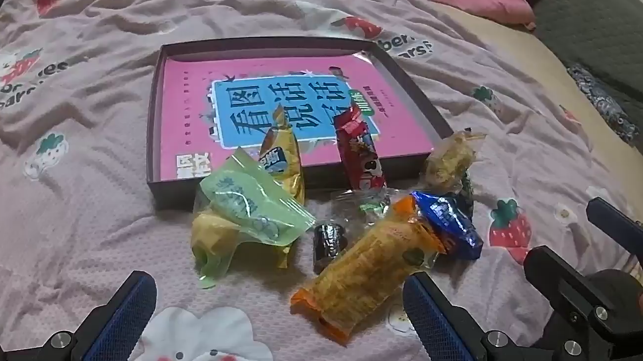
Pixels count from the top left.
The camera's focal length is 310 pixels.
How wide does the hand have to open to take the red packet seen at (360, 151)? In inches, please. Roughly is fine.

Best guess: 1 in.

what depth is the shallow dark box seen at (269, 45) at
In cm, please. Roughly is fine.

The depth is 38 cm.

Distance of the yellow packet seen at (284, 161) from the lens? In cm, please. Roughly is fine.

Roughly 21 cm.

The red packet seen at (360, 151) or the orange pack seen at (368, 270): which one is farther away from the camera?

That would be the red packet.

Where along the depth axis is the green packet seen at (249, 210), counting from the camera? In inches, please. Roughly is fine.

8 in.

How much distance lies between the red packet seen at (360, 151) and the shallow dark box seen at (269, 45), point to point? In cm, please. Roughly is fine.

Around 25 cm, point to point.

